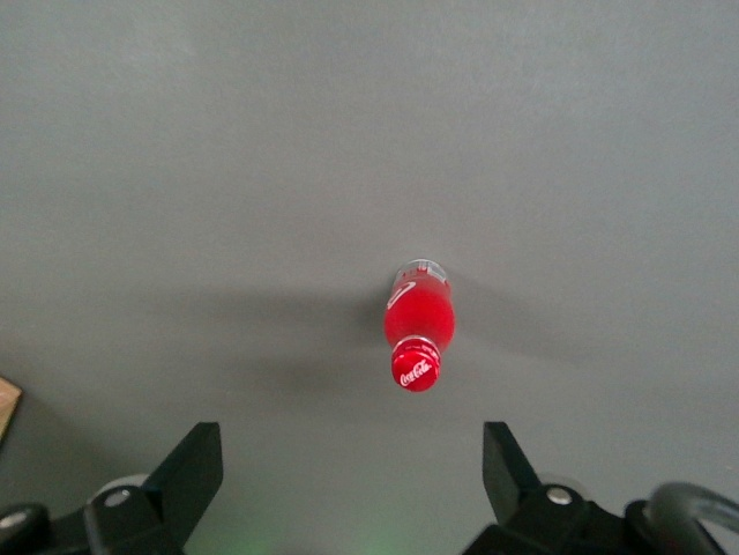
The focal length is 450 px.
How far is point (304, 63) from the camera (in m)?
0.382
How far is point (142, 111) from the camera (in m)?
0.406
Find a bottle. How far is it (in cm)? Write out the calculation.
Position in the image: (419, 315)
Edge pixels: (385, 325), (454, 325)
Apparent size = 454 − 385 = 69 px
Physical size ≈ 4.6 cm
Depth = focal length × physical size / apparent size = 450 × 4.6 / 69 = 30.0 cm
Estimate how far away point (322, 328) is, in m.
0.441
